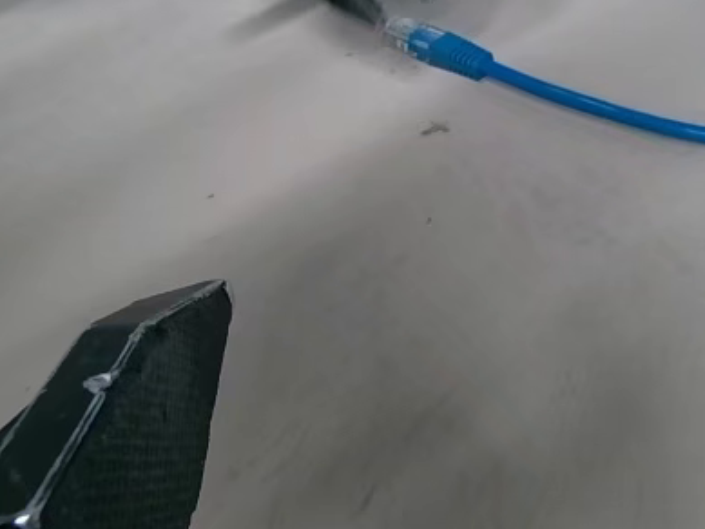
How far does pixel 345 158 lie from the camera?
202 millimetres

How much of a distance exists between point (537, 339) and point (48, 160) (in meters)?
0.153

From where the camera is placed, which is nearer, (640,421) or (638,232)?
(640,421)

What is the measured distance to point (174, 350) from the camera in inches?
3.36

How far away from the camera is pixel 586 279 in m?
0.160

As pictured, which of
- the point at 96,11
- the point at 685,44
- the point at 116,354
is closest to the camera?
the point at 116,354

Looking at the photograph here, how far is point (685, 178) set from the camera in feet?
0.580

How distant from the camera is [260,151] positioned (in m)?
0.208

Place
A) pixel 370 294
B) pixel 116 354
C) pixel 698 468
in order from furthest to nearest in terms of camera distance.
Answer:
pixel 370 294 → pixel 698 468 → pixel 116 354

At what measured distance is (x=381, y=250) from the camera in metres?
0.176

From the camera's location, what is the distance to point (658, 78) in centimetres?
20.6

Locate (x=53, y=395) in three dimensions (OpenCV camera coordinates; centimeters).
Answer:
(-2.8, 1.2, 7.1)

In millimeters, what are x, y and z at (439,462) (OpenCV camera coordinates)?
(16, 37, 136)

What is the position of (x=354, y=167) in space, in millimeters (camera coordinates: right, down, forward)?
(0, -27, 199)

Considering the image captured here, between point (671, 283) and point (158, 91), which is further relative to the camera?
point (158, 91)

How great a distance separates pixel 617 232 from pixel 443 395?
6.1 cm

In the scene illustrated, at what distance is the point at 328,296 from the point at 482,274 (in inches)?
1.42

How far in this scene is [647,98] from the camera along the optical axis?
7.89 inches

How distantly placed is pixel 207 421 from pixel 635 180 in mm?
131

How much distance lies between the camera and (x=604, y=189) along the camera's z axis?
17.9cm

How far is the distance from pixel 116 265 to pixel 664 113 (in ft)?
0.505

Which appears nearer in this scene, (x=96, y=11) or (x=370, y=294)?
(x=370, y=294)

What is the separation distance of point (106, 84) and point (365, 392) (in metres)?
0.153
